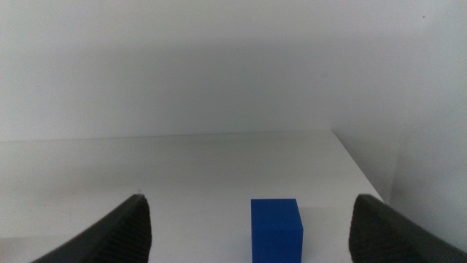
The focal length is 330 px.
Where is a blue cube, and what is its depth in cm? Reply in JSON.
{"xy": [276, 221], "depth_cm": 32.5}
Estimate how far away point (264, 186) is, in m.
0.485
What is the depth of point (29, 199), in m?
0.474
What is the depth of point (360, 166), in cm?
70.1
